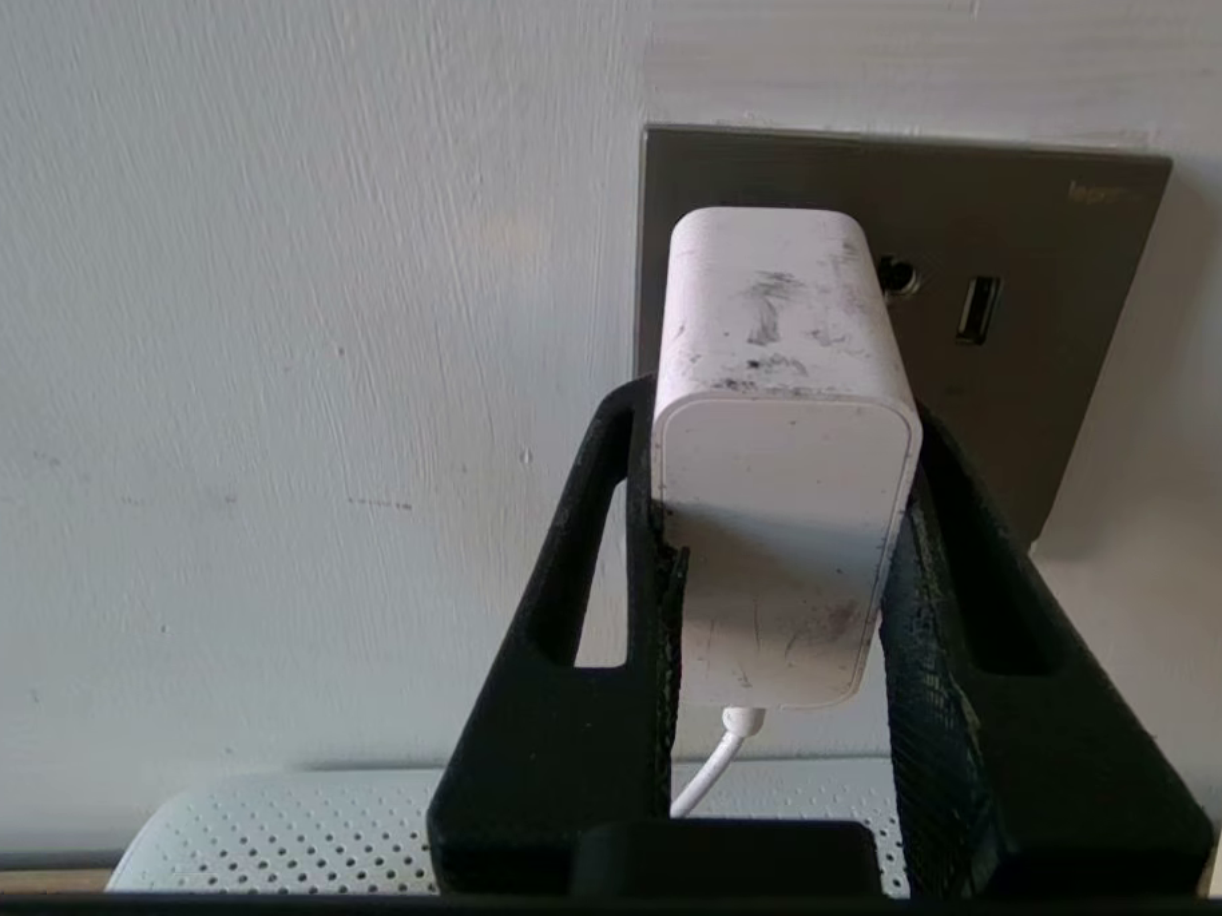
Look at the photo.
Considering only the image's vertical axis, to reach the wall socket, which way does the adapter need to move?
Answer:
up
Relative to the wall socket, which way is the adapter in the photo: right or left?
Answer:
left
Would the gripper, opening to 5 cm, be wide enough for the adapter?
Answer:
Yes.
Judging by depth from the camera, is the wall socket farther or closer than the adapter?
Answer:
farther
